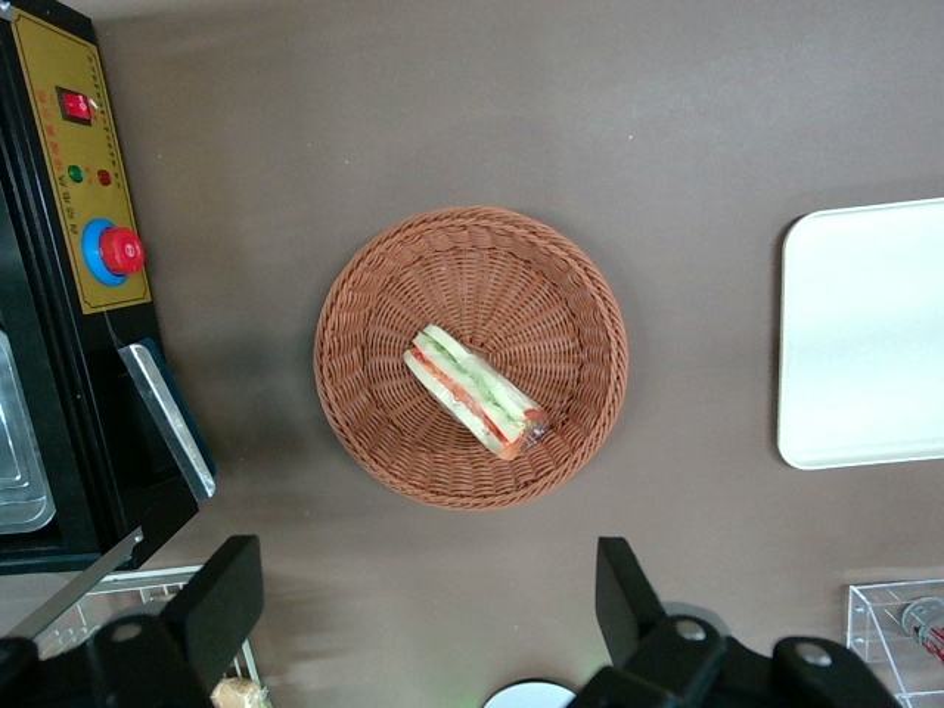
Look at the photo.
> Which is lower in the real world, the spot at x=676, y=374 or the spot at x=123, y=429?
It's the spot at x=676, y=374.
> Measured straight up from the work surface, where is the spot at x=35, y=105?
Its height is 10.8 cm.
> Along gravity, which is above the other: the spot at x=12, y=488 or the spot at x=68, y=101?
It's the spot at x=12, y=488.
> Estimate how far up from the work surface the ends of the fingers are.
The drop is 42.4 cm.
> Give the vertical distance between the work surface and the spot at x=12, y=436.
It's 10.5 cm up.
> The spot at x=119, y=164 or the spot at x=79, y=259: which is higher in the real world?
It's the spot at x=79, y=259.
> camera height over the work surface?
It's 56.7 cm up.
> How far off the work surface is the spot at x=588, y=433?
Its height is 5.1 cm.
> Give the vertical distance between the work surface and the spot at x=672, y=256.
It's 0.0 cm up.
